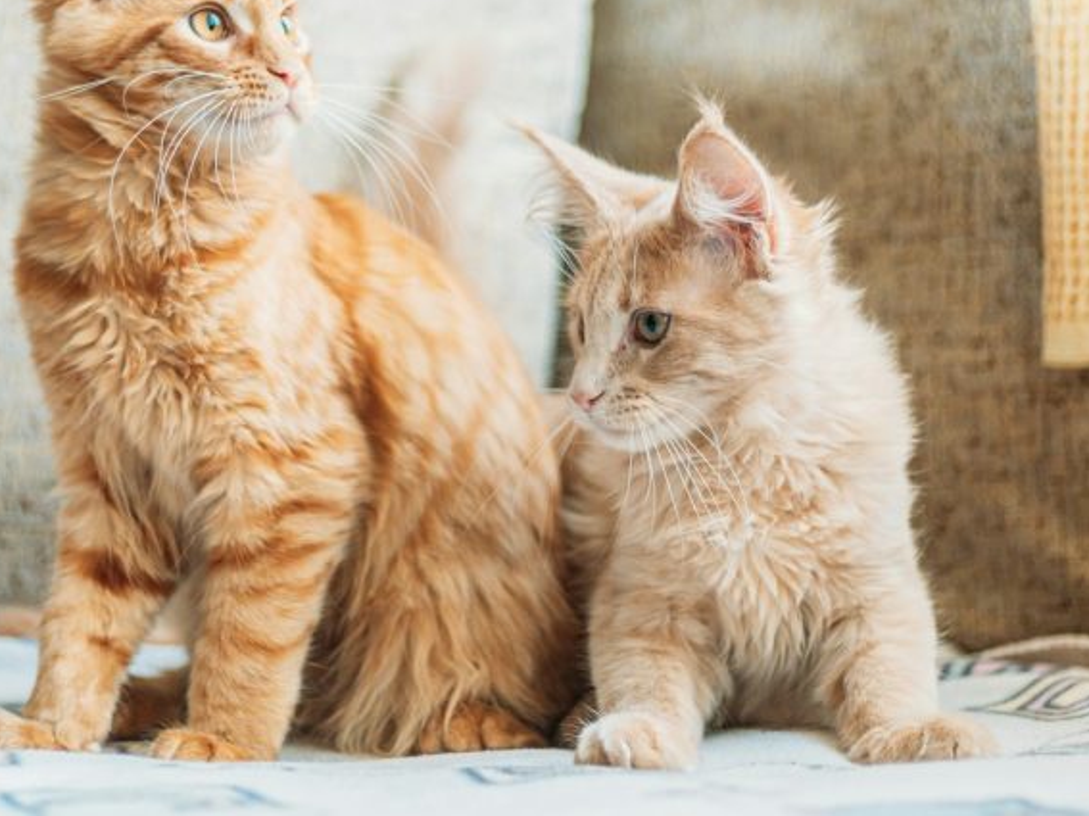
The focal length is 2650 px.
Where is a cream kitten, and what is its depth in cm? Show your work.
Pixel: (736, 471)
Endpoints: (703, 106), (790, 724)
Size in the image = √((790 − 703)² + (724 − 106)²) = 624 px
True size ≈ 22.0 cm
Depth = focal length × true size ÷ size in the image = 2650 × 22.0 ÷ 624 = 93.4 cm
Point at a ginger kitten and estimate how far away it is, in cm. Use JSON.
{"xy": [258, 390], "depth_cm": 91.7}
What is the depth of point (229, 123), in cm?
93.2
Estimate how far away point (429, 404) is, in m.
0.952
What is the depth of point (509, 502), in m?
0.960
